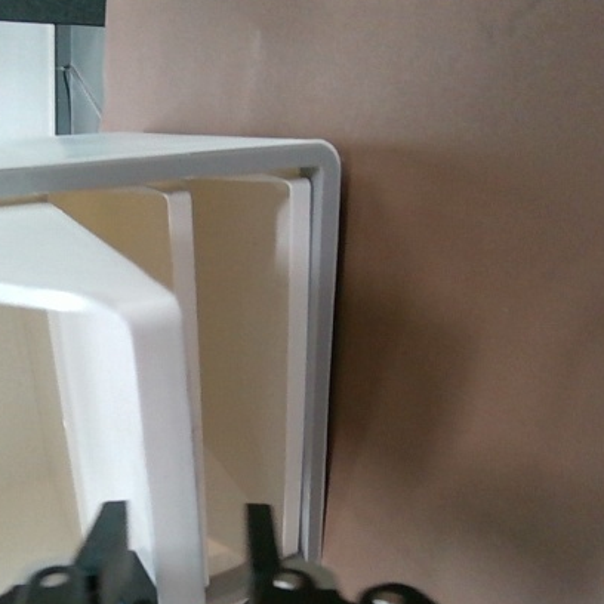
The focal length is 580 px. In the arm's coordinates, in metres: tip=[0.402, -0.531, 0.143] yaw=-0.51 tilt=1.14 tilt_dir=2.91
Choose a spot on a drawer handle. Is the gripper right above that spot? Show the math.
Drawer handle: at (163, 378)
Where the gripper would land: (532, 436)
Error right in the picture ~ 0.013 m (measured parallel to the ground, though from here the point appears left of the landing spot)
Error up in the picture ~ 0.062 m
Picture right, in the arm's axes = (cos(yaw), sin(yaw)) = (cos(-0.51), sin(-0.51)) = (0.873, -0.488)
Picture up, in the arm's axes = (-sin(yaw), cos(yaw)) = (0.488, 0.873)
Move = error right * picture right + error up * picture up = 0.013 * (0.873, -0.488) + 0.062 * (0.488, 0.873) = (0.042, 0.048) m
Goal = tip + move = (0.402, -0.531) + (0.042, 0.048) = (0.444, -0.483) m
Distance to move = sqrt(0.042**2 + 0.048**2) = 0.064 m
Lined up (within 0.02 m)? 0.064 >= 0.02, so no
